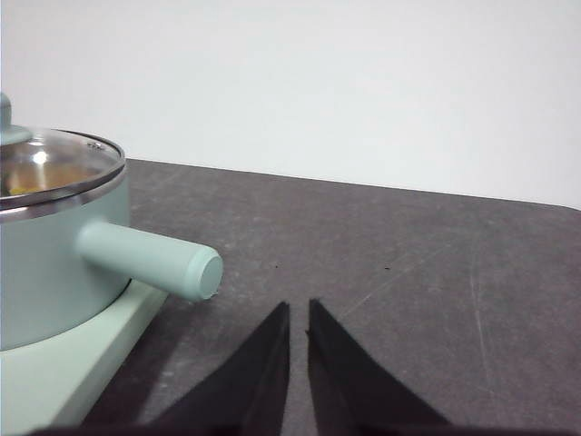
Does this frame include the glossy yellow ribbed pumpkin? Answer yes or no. No.
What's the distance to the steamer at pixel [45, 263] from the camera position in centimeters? 23.1 cm.
